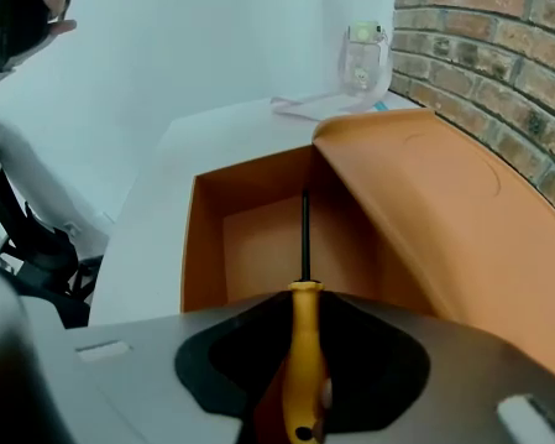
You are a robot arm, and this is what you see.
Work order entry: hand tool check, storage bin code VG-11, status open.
- whats closer to the camera the surface at (189, 217) or the surface at (415, 73)
Use a full sentence.
- Of the surface at (415, 73) and the surface at (189, 217), the one nearer the lens is the surface at (189, 217).
- Give the depth of the surface at (370, 71) relative to the camera. Use a full sentence.
- As far as I can tell, the surface at (370, 71) is 11.9 inches from the camera.
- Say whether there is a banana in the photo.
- No, there is no banana in view.
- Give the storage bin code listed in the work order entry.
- VG-11
- How far does the orange container @ (250, 241) lie from the point of view of this shot? Use a full sentence.
- Seen from the camera, the orange container @ (250, 241) lies at a depth of 6.6 inches.
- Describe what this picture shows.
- A gripper holds a screwdriver with a yellow handle and a dark shaft over an open orange box on a white table.
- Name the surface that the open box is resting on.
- The box is on a white tabletop.
